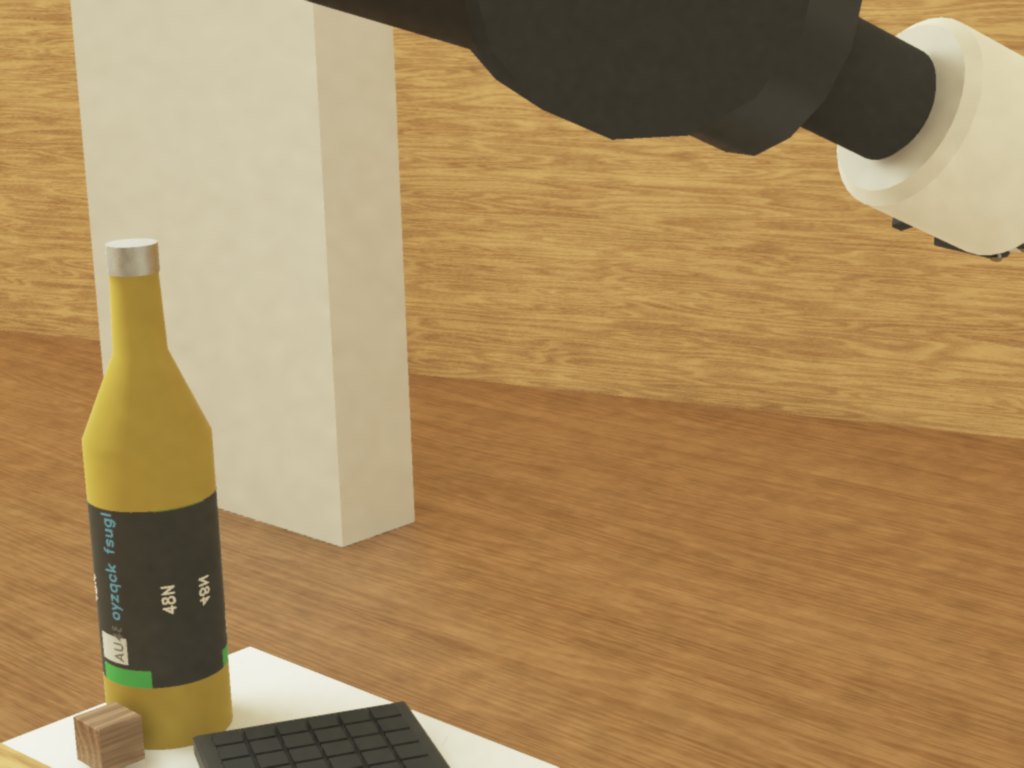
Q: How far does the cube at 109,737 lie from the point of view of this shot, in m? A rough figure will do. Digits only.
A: 1.0
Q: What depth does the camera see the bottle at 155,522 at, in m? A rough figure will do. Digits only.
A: 1.0
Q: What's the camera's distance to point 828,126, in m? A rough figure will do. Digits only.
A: 0.6
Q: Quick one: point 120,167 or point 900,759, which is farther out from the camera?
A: point 120,167
